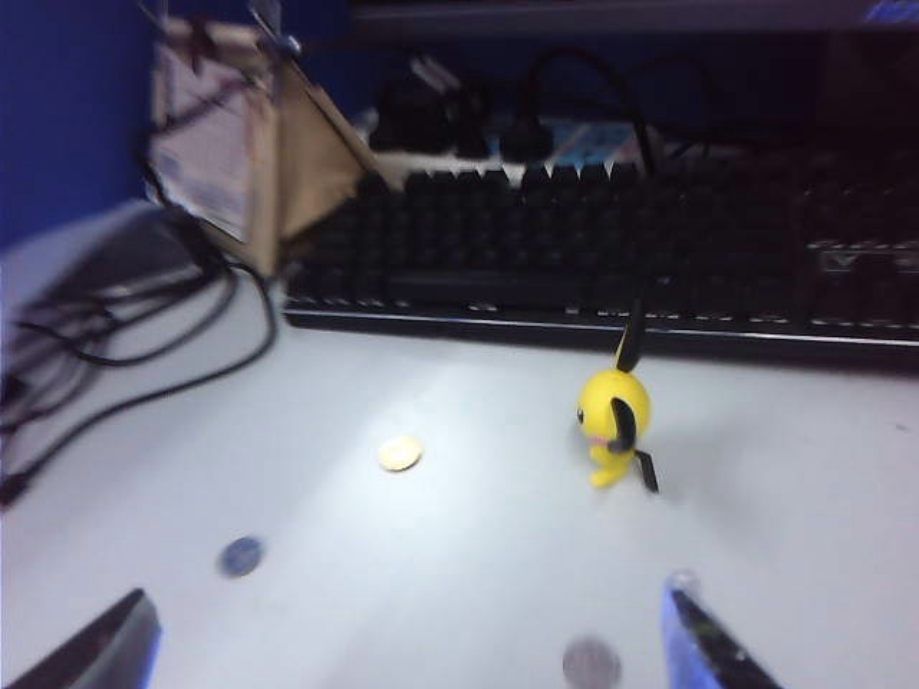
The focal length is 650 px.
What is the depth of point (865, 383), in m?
0.299
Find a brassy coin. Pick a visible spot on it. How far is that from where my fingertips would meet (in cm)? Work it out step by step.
Where the fingertips would meet: pixel (406, 596), depth ≈ 9.6 cm
Brassy coin: pixel (399, 454), depth ≈ 31.1 cm
Ahead = object depth - fingertip depth = 31.1 - 9.6 = 21.5 cm
Right of the fingertips ≈ -2.3 cm
Down from the fingertips ≈ 1.6 cm
Distance = sqrt(ahead^2 + right^2 + down^2) = sqrt(21.5^2 + (-2.3)^2 + 1.6^2) = 21.7 cm
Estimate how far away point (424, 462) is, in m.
0.306
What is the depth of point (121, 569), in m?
0.286
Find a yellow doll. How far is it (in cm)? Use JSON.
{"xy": [616, 416], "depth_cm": 23.9}
